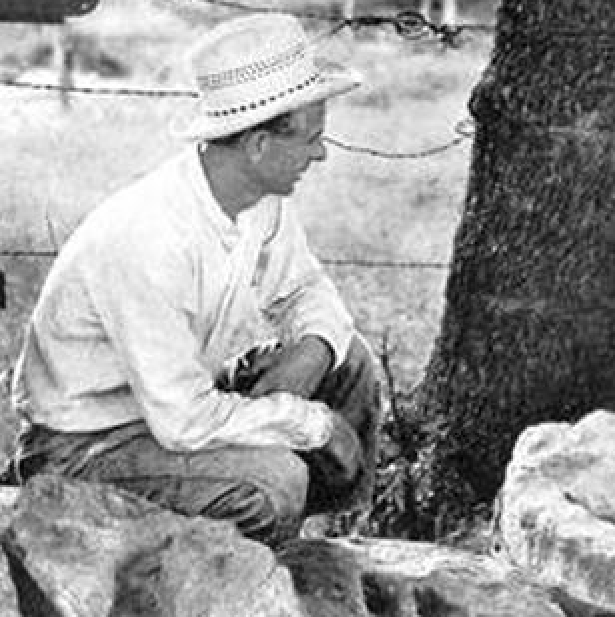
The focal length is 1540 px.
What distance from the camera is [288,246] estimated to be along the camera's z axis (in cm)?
388

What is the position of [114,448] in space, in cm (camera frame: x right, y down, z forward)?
(-45, 33, 361)

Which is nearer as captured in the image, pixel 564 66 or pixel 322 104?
pixel 322 104

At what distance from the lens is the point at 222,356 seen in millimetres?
3761

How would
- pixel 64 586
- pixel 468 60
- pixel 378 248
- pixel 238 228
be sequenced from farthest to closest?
pixel 468 60 → pixel 378 248 → pixel 238 228 → pixel 64 586

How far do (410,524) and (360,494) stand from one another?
87 centimetres

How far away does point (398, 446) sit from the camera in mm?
4880

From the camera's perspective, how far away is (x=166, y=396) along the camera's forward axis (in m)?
3.42

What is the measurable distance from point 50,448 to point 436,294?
4.19m

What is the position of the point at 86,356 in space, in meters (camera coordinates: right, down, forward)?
(-0.51, 0.11, 3.59)

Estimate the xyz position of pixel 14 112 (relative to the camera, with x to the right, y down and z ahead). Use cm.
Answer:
(-197, -132, 1042)

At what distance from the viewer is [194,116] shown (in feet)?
11.9

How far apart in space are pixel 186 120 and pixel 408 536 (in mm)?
1657

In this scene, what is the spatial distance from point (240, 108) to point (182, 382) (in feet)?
2.07

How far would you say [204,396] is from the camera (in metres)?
3.48

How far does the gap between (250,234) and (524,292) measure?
1.29 meters

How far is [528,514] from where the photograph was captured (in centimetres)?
384

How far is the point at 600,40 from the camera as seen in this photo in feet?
15.0

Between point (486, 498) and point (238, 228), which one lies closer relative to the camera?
point (238, 228)

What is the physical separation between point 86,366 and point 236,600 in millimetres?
739

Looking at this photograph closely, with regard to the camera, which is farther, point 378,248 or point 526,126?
point 378,248

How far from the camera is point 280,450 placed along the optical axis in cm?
360

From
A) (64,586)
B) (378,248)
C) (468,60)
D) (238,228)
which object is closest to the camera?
(64,586)
